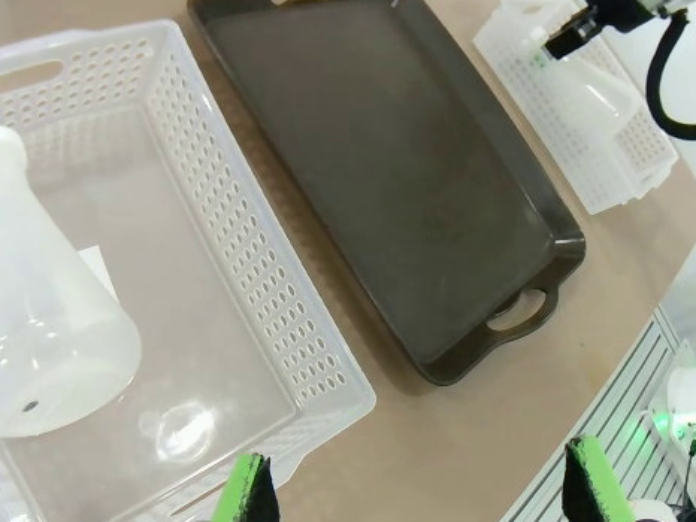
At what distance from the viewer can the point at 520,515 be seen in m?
0.571

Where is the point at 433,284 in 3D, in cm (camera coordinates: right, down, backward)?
(7.2, 1.9, -45.0)

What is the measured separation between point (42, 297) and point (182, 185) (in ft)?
0.524

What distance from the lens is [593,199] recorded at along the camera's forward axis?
0.608 meters

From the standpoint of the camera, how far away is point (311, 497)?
1.105 feet

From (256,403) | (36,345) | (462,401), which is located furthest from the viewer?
(462,401)

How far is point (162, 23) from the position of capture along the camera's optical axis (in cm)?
32.4

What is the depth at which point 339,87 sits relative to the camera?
0.482 m

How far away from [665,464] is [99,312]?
884 mm

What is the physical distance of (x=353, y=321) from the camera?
0.403m

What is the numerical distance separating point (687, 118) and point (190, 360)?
1.472 meters

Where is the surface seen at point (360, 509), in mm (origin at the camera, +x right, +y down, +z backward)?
(7, 172, -348)

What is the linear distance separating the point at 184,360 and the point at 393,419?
0.159m

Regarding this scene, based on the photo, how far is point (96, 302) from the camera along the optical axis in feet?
0.816

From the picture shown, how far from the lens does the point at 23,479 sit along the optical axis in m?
0.255

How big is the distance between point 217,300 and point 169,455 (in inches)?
4.24

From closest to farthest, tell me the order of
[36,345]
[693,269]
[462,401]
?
[36,345]
[462,401]
[693,269]

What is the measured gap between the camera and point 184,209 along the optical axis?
1.210ft

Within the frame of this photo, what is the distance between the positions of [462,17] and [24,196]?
1.862ft

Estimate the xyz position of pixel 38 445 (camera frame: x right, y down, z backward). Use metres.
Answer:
(-0.184, 0.102, -0.268)

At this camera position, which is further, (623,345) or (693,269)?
(693,269)

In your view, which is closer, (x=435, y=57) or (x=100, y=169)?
(x=100, y=169)

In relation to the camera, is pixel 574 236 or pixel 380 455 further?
pixel 574 236
